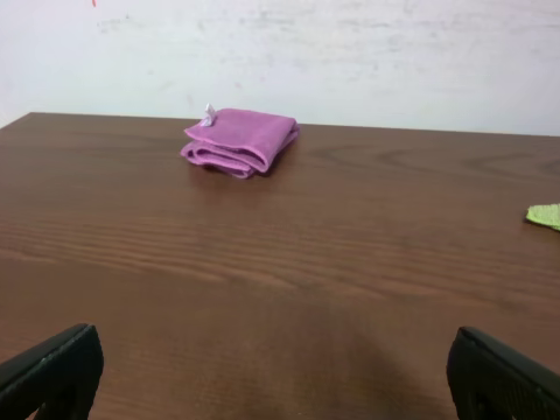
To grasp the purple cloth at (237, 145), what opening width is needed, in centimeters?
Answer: 11.6 cm
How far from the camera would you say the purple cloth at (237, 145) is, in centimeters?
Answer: 45.3 cm
